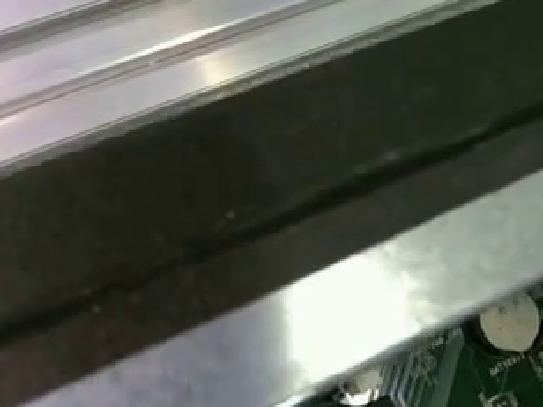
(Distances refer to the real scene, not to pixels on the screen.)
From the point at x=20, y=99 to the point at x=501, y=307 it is 159 mm.
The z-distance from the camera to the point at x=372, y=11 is 256 mm.
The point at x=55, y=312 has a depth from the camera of 37 mm.
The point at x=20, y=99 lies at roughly 214 mm from the camera.
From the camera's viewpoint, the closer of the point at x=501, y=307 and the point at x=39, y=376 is the point at x=39, y=376.
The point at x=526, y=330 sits 211 mm from the camera.
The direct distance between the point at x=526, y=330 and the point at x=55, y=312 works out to 197 mm.
